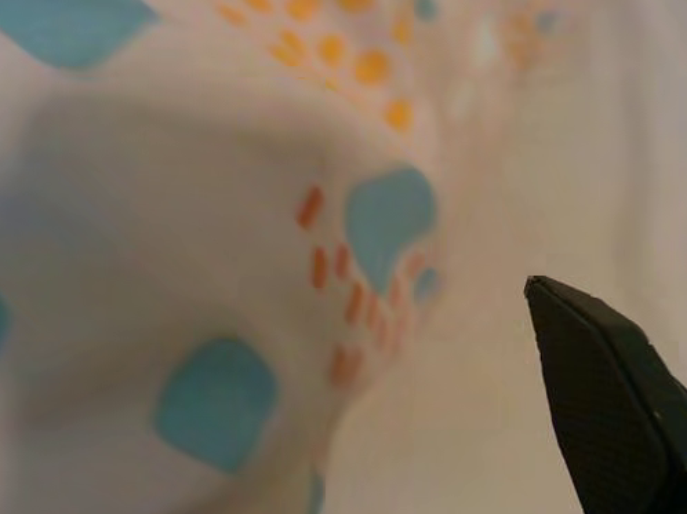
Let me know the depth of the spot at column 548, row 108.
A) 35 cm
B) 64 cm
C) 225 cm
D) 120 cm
A
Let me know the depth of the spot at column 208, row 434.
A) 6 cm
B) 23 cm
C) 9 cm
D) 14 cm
C
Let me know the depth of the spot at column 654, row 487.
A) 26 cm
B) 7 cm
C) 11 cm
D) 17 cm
B
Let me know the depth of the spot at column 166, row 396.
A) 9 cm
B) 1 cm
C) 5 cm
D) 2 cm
A
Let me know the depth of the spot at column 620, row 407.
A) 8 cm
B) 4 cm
A
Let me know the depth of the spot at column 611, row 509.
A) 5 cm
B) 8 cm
B
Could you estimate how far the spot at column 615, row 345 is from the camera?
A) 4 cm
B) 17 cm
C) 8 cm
C
